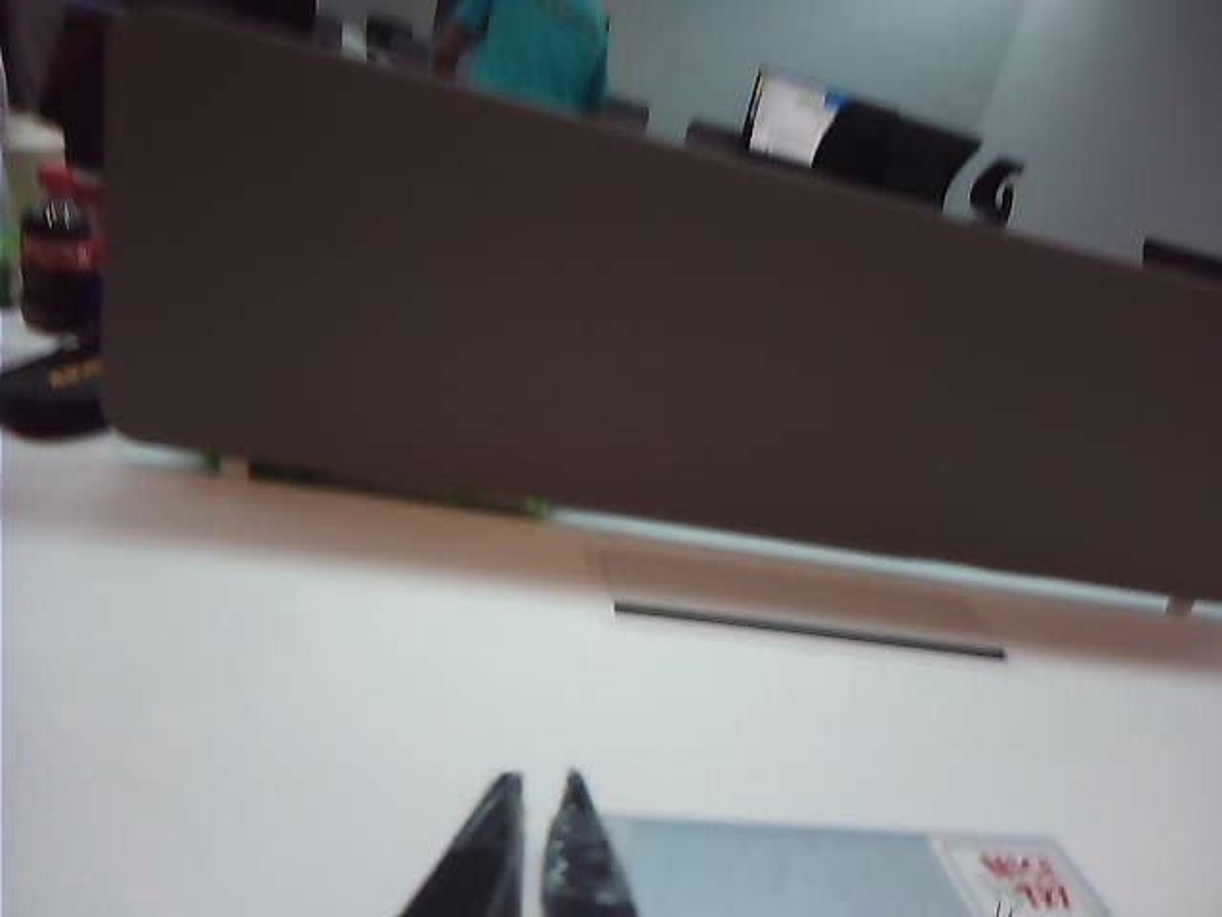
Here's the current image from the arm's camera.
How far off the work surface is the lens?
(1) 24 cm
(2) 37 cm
2
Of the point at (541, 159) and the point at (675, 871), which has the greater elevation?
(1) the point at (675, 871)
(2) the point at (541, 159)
2
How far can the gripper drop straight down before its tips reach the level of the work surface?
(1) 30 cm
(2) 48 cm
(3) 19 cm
1
